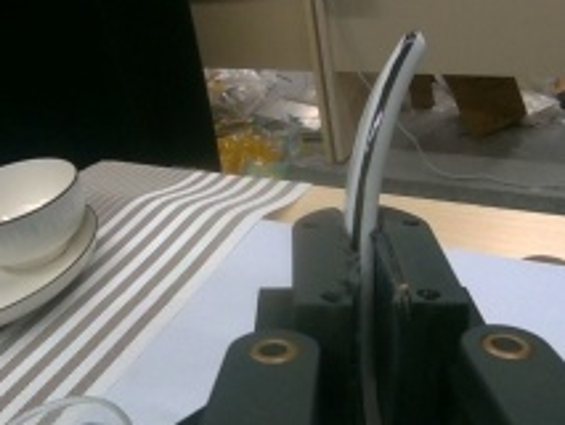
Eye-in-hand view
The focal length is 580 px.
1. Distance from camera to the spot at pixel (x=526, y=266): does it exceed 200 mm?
Yes.
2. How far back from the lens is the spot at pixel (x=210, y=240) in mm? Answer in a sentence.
That's 506 mm.
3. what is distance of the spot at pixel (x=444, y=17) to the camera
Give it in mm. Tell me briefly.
Close to 1570 mm.
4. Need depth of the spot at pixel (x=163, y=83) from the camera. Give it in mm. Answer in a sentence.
Its depth is about 1462 mm.
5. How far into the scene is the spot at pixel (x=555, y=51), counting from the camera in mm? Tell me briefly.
Roughly 1488 mm.
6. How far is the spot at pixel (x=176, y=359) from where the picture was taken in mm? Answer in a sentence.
I'd say 391 mm.
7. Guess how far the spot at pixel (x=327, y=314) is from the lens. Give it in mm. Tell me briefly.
78 mm from the camera.
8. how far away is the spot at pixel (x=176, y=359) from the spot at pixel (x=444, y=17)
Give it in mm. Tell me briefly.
1435 mm or so.
